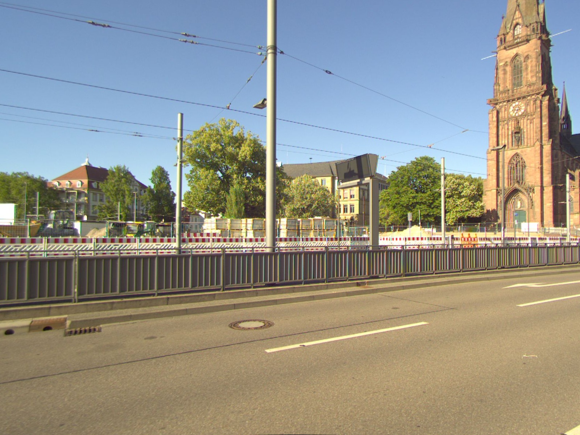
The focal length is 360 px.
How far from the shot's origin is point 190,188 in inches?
2517

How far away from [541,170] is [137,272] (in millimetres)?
93503

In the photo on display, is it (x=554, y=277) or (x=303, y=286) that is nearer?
(x=303, y=286)

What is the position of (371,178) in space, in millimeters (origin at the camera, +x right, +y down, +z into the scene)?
(2430, -1112, 10565)

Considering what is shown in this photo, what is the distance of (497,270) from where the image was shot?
42.4ft

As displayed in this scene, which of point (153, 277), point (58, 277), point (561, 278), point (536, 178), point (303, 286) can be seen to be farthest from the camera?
point (536, 178)

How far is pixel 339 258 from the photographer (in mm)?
9756

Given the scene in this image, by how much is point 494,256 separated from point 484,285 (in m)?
3.89

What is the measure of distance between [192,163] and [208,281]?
55.2 m

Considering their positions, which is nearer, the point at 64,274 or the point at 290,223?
the point at 64,274

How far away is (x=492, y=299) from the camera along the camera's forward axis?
26.2 ft

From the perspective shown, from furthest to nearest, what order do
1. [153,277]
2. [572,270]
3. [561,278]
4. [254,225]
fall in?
[254,225] > [572,270] > [561,278] > [153,277]

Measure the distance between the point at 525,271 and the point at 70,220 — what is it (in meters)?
27.9

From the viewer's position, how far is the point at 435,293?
903 centimetres

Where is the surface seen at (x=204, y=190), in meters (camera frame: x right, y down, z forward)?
(-14.42, -4.37, 60.47)

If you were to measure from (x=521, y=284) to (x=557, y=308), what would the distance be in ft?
11.3

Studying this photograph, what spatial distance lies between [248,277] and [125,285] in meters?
2.66

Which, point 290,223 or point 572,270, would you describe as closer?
point 572,270

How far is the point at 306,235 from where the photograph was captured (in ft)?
84.5

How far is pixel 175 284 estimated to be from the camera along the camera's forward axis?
25.0ft

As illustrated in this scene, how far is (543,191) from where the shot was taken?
256 ft

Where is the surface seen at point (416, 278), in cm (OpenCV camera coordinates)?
(391, 182, 1096)

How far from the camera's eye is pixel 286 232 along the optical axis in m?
26.5
